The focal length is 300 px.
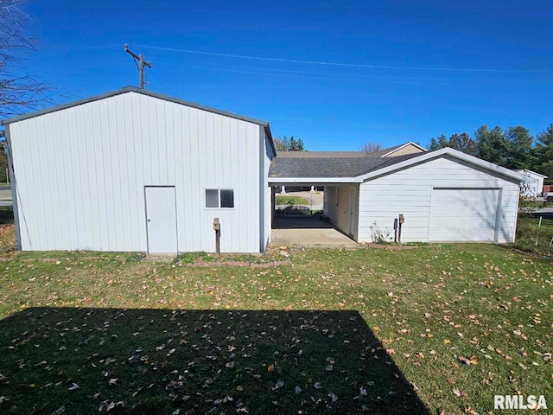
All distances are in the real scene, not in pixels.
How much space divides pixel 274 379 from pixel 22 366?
9.61ft

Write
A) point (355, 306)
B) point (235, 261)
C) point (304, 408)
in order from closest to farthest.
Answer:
1. point (304, 408)
2. point (355, 306)
3. point (235, 261)

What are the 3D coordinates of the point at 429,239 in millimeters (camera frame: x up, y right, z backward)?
(-1149, 5586, -10750)

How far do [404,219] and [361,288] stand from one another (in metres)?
5.41

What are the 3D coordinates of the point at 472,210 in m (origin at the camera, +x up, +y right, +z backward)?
(-0.11, 7.07, -10.66)

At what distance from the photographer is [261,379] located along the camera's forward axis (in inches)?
127

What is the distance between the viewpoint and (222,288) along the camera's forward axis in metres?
6.07

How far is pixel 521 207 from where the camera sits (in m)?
12.1

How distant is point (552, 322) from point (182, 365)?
547 centimetres

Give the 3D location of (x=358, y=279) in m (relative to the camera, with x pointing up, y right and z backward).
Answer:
(-1.62, 1.83, -6.62)

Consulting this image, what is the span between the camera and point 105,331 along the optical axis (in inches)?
169

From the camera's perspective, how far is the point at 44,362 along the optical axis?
3.50 m

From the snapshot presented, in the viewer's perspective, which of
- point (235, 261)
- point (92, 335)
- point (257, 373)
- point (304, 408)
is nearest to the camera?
point (304, 408)

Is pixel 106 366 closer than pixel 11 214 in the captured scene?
Yes

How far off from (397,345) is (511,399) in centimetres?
123

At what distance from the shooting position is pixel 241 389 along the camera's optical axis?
308cm

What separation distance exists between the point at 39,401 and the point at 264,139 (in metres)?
7.45

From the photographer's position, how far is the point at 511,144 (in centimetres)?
4262

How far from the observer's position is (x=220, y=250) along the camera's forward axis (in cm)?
866

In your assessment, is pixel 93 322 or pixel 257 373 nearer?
pixel 257 373

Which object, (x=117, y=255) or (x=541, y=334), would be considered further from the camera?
(x=117, y=255)

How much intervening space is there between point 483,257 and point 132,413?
9.42 m

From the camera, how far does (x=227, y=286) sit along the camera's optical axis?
6.17 metres
